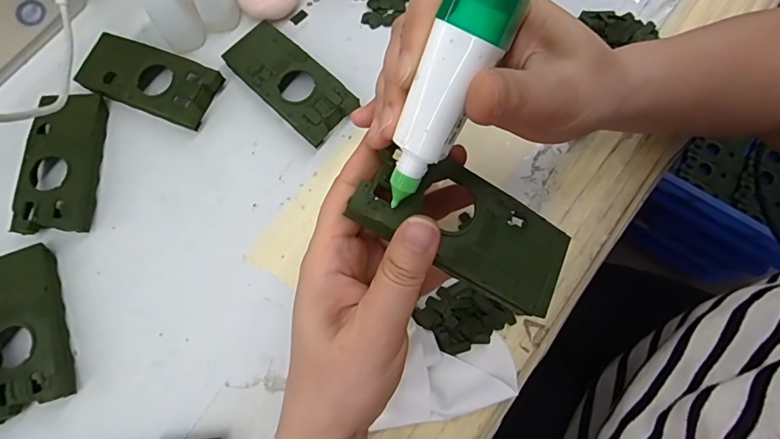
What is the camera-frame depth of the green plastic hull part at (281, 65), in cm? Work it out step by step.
Opposite edges: (242, 36), (336, 125)
Physical span parallel to the image plane: about 9.6 cm
Span in the image = sqrt((336 - 242)^2 + (125 - 36)^2) = 129 px
Focal length: about 450 px
Depth = focal length * physical span / span in the image = 450 * 9.6 / 129 = 33.5 cm
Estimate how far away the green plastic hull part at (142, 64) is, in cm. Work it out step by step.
Opposite edges: (87, 55), (211, 103)
Physical span parallel to the image plane: about 9.9 cm
Span in the image = sqrt((211 - 87)^2 + (103 - 55)^2) = 133 px
Depth = focal length * physical span / span in the image = 450 * 9.9 / 133 = 33.5 cm
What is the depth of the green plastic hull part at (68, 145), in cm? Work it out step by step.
Opposite edges: (73, 94), (54, 228)
Physical span parallel to the image plane: about 9.7 cm
Span in the image = sqrt((73 - 54)^2 + (228 - 94)^2) = 135 px
Depth = focal length * physical span / span in the image = 450 * 9.7 / 135 = 32.3 cm
